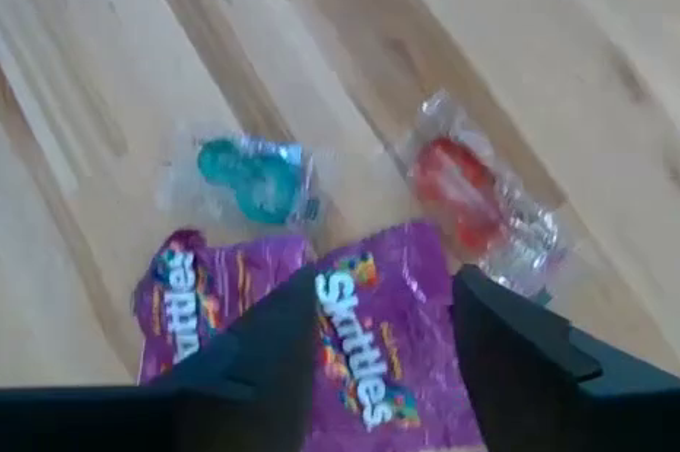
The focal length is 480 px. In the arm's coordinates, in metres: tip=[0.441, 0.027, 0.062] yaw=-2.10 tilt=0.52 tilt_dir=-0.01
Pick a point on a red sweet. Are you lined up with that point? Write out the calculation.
Red sweet: at (461, 182)
Going straight down, the gripper lands at: (420, 273)
Error right in the image ≈ 0.015 m
Error up in the image ≈ 0.033 m
Image right, in the arm's axes = (cos(yaw), sin(yaw)) = (cos(-2.10), sin(-2.10)) = (-0.505, -0.863)
Image up, in the arm's axes = (-sin(yaw), cos(yaw)) = (0.863, -0.505)
Move = error right · image right + error up · image up = 0.015 · (-0.505, -0.863) + 0.033 · (0.863, -0.505) = (0.021, -0.030) m
New position = tip + move = (0.441, 0.027) + (0.021, -0.030) = (0.462, -0.003) m
Length of the move = √(0.021² + (-0.030)²) = 0.037 m
Lined up (within 0.02 m)? 0.037 ≥ 0.02, so no
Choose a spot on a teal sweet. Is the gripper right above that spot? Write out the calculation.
Teal sweet: at (251, 175)
Going straight down, the gripper lands at: (420, 273)
Error right in the image ≈ -0.065 m
Error up in the image ≈ 0.038 m
Image right, in the arm's axes = (cos(yaw), sin(yaw)) = (cos(-2.10), sin(-2.10)) = (-0.505, -0.863)
Image up, in the arm's axes = (-sin(yaw), cos(yaw)) = (0.863, -0.505)
Move = error right · image right + error up · image up = -0.065 · (-0.505, -0.863) + 0.038 · (0.863, -0.505) = (0.066, 0.037) m
New position = tip + move = (0.441, 0.027) + (0.066, 0.037) = (0.507, 0.064) m
Length of the move = √(0.066² + 0.037²) = 0.076 m
Lined up (within 0.02 m)? 0.076 ≥ 0.02, so no
